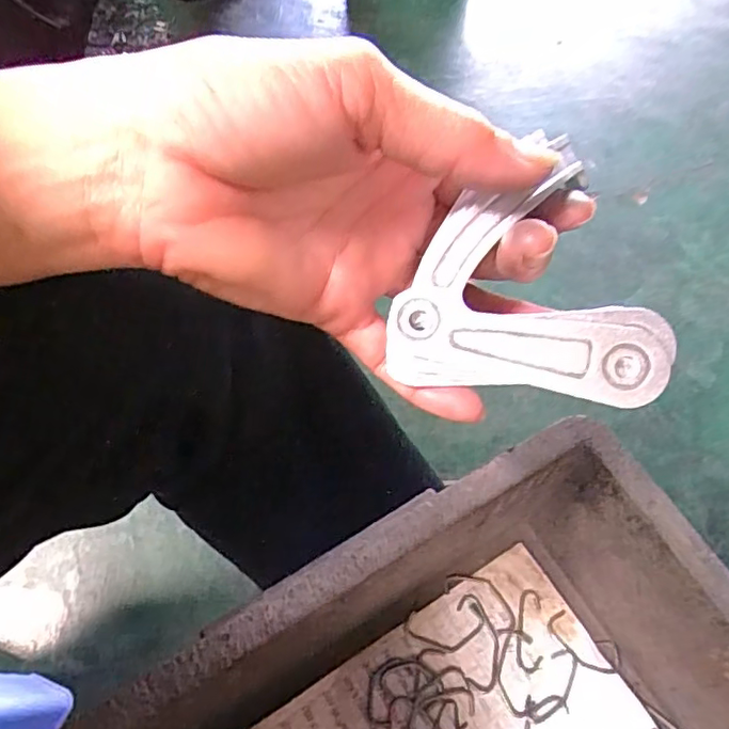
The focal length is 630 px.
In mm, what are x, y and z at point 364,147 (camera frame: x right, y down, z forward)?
(0, -55, 159)

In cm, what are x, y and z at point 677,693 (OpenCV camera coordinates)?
(13.8, 14.5, 27.9)

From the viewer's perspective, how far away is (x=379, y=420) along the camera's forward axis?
1.087 feet

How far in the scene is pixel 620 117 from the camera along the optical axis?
33.72 inches

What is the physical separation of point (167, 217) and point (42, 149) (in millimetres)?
36

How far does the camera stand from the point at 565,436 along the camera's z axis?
0.827ft

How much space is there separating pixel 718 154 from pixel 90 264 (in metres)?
0.88

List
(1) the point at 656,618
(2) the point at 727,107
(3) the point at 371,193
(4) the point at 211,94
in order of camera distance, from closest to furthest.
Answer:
(4) the point at 211,94 → (3) the point at 371,193 → (1) the point at 656,618 → (2) the point at 727,107

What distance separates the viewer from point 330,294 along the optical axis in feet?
0.59

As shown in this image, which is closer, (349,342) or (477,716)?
(349,342)

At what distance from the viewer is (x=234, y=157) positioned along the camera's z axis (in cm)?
15.1

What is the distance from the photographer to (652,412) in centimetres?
66.0

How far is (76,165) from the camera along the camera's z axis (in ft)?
0.50

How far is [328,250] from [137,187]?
0.177ft

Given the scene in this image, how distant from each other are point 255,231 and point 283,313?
2.7cm

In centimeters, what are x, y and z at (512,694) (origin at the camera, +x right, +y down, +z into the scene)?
(7.3, 16.2, 31.0)

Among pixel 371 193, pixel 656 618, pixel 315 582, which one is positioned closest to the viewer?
pixel 371 193

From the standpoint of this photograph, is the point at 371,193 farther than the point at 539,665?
No

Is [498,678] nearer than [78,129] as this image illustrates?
No

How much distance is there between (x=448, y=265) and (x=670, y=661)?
21.0cm

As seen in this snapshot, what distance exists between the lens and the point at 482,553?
13.18 inches

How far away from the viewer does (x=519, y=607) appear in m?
0.33

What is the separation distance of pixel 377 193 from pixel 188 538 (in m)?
0.51
